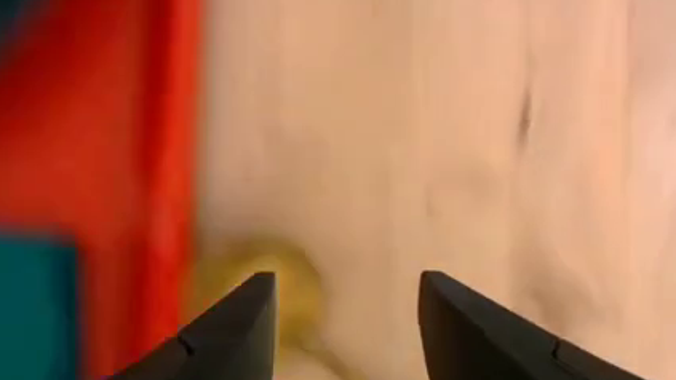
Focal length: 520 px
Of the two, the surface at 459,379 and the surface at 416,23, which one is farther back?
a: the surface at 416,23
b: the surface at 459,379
a
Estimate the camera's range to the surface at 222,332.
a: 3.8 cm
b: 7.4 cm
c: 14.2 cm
b
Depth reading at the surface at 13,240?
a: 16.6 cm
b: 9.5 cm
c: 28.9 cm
a
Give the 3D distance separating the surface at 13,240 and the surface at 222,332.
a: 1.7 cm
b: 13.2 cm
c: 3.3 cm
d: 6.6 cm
b
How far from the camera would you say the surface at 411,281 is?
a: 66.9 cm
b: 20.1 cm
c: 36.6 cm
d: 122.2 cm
b
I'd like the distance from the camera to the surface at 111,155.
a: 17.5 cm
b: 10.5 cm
a
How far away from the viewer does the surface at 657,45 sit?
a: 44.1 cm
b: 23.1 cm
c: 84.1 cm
b
